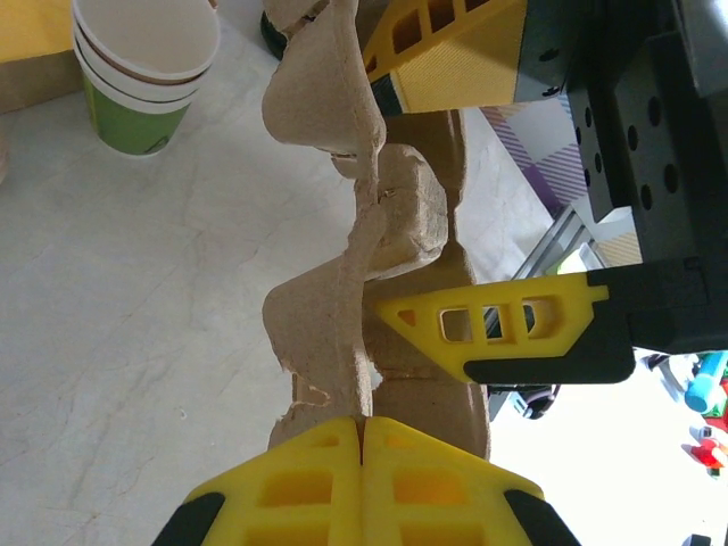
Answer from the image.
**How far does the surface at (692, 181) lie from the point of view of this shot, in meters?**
It's roughly 0.09 m from the lens.

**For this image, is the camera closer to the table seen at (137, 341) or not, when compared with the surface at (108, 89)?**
no

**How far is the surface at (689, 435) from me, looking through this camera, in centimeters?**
Looks like 78 cm.

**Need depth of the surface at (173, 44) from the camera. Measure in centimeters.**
Close to 29 cm.

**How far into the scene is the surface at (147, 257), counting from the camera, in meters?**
About 0.38 m.

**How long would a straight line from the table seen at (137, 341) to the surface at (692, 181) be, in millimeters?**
Somewhere around 375 mm.

